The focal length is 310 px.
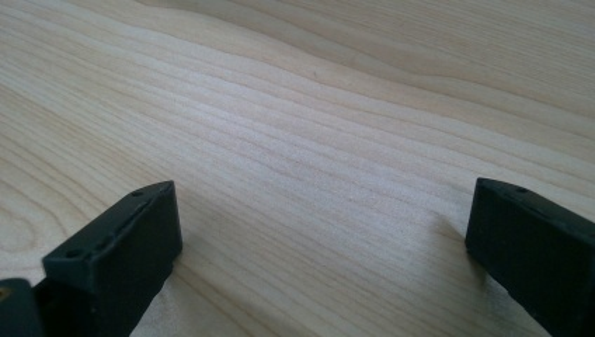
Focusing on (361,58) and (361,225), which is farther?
(361,58)

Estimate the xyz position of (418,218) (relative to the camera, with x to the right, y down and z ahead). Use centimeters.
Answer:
(4.0, 1.7, 10.1)

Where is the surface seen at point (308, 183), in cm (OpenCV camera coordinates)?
(0.4, 0.5, 10.6)

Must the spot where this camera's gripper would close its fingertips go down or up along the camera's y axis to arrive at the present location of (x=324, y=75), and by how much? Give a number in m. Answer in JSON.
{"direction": "up", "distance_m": 0.046}

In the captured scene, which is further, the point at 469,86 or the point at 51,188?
the point at 469,86

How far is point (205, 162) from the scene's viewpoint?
11.0 cm

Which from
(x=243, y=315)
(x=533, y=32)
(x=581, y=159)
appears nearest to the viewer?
(x=243, y=315)

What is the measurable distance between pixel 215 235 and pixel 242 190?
0.017 m

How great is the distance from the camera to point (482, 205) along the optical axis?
0.079 meters

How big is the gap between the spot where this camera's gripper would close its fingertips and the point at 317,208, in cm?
1.2

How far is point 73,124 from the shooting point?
0.117m

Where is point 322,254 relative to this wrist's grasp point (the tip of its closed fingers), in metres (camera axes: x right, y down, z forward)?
(-0.001, 0.020, -0.017)

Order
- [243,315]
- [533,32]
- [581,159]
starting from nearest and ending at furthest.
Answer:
[243,315]
[581,159]
[533,32]

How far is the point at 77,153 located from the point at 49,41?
66mm

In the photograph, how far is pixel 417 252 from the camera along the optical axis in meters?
0.096

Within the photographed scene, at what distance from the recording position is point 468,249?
0.096 metres

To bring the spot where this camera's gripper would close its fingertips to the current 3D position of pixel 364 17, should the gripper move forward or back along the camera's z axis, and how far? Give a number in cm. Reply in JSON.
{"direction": "forward", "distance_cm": 3.4}

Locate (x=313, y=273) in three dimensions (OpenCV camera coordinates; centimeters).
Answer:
(0.5, 3.2, 9.3)

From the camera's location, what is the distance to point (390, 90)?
0.126 meters

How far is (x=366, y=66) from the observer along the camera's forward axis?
0.132m

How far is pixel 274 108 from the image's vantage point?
0.397 ft

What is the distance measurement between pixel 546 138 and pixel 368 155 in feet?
0.229

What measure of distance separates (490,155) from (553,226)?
5.8 centimetres

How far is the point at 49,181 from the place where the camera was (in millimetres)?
105

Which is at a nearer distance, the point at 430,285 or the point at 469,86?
the point at 430,285

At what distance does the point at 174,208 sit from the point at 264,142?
0.045 m
